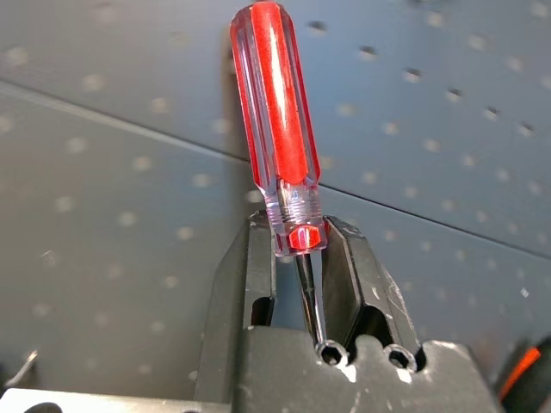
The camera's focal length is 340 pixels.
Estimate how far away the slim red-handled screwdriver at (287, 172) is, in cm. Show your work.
True size ≈ 2.3 cm
Endpoints: (253, 179), (319, 167)
Size in the image = √((319 − 253)² + (179 − 167)²) = 67 px
Depth = focal length × true size / size in the image = 340 × 2.3 / 67 = 11.7 cm
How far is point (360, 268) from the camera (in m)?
0.092
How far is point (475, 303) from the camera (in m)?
0.197
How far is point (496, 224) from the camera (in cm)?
18.9
